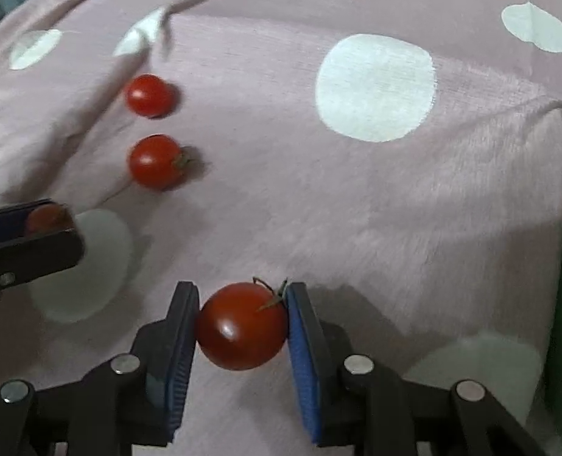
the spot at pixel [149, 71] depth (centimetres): 24
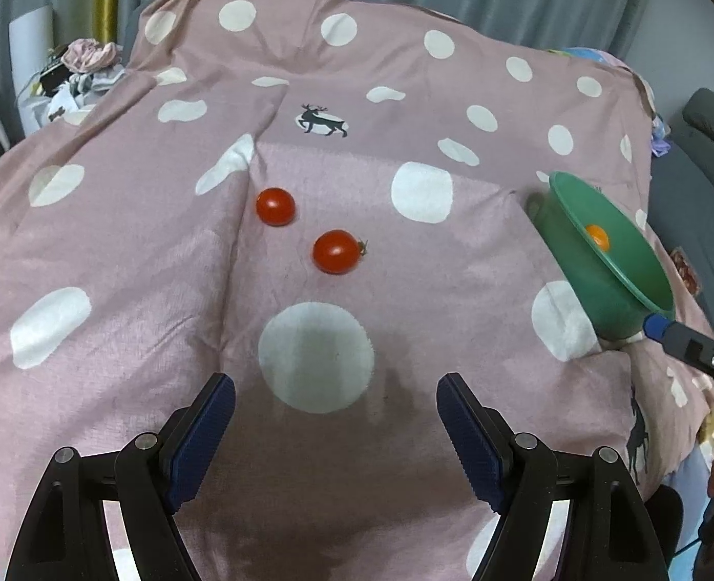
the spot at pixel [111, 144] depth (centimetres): 24
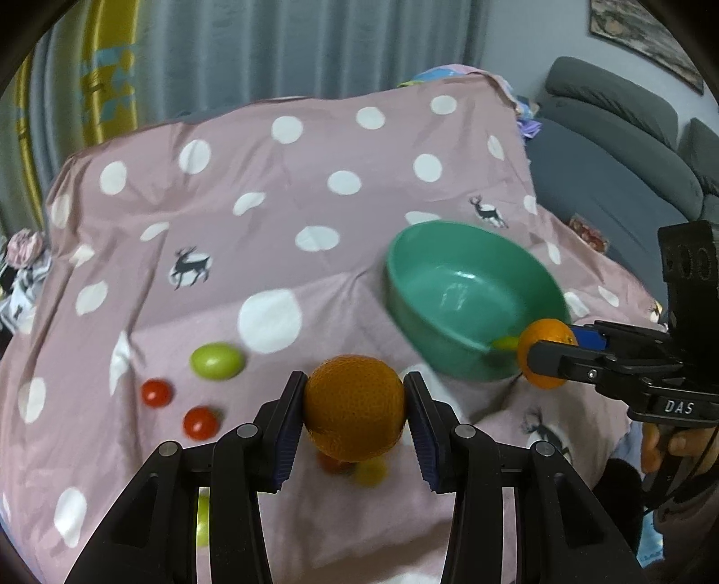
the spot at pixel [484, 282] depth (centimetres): 35
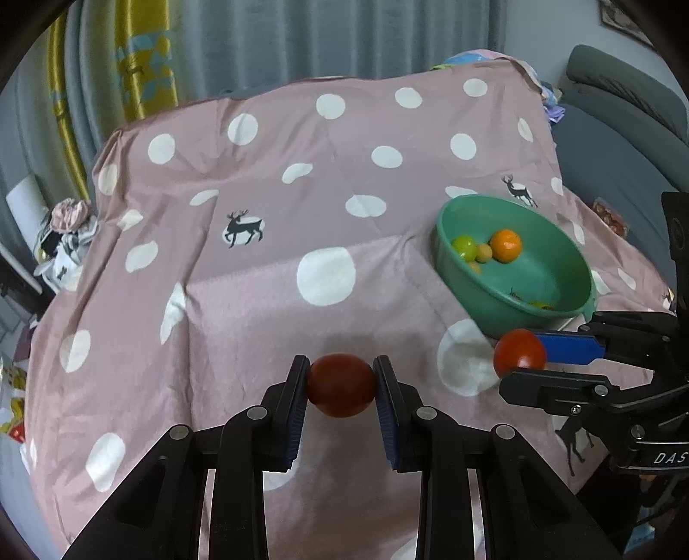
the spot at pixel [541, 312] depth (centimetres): 17
